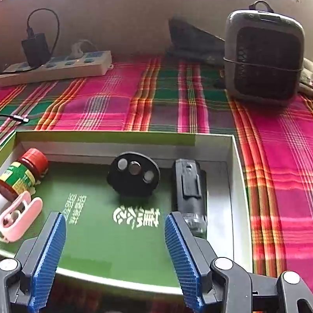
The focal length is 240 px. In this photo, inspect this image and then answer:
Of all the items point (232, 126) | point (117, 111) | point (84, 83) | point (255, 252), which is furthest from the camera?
point (84, 83)

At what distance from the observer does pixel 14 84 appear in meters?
0.439

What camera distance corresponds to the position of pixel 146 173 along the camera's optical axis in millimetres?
216

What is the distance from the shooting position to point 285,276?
71 mm

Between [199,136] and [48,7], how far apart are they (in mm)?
472

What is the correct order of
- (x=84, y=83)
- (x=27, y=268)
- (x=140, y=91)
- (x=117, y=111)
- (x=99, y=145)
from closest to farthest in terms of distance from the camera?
(x=27, y=268) → (x=99, y=145) → (x=117, y=111) → (x=140, y=91) → (x=84, y=83)

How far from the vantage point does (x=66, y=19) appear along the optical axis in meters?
0.453

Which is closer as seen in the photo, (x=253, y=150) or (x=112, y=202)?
(x=112, y=202)

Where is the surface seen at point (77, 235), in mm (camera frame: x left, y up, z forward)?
(65, -67, 187)

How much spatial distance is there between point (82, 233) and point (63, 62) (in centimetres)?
37.4

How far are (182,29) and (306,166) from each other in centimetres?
34.7

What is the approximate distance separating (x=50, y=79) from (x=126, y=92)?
0.185m

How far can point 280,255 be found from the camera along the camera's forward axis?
0.170m

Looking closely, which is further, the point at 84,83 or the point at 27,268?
the point at 84,83

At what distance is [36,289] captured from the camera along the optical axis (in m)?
0.064

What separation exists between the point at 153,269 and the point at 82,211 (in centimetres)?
8.3

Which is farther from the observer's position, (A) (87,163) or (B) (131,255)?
(A) (87,163)

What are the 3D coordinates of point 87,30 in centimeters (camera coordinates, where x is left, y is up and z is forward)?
(14.4, 28.3, 47.0)

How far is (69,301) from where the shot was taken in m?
0.146

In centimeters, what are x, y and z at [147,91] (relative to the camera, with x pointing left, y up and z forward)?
(1.3, 10.1, 36.9)

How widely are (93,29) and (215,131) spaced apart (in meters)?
0.370

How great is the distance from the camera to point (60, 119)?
319 mm

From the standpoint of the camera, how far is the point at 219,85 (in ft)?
1.237
